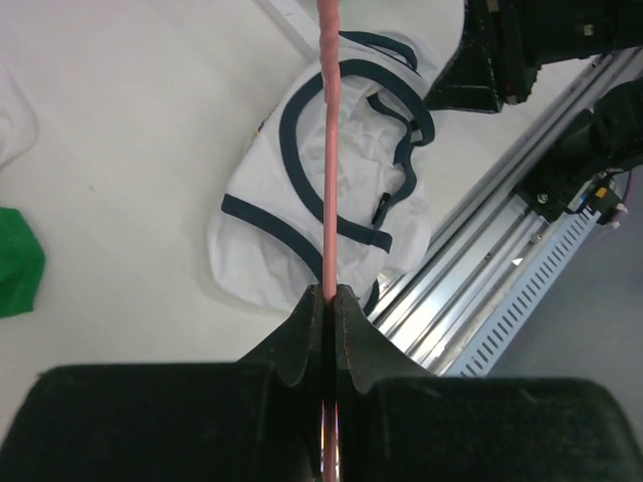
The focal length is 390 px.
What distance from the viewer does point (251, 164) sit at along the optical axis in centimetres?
35.3

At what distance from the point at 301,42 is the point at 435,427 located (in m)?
0.511

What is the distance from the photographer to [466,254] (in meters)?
0.476

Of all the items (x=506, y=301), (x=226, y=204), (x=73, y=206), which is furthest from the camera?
(x=506, y=301)

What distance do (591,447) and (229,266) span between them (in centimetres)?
36.2

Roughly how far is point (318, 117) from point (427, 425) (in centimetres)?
36.6

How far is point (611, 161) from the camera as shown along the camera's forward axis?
458mm

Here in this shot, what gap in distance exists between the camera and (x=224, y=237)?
37.4cm

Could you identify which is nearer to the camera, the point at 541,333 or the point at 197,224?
the point at 197,224

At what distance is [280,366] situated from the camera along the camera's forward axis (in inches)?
2.90

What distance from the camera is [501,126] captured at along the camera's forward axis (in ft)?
1.762

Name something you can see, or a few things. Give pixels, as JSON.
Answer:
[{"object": "hanger", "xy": [329, 151]}]

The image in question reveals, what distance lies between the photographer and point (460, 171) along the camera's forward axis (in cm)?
50.1

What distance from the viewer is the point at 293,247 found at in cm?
34.7

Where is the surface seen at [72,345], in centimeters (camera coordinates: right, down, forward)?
(-22.9, 9.4, 35.0)

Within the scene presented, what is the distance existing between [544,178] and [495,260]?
0.139 meters

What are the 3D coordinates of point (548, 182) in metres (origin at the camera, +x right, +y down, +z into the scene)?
(0.293, -0.079, 0.516)

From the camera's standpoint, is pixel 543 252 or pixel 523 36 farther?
pixel 543 252
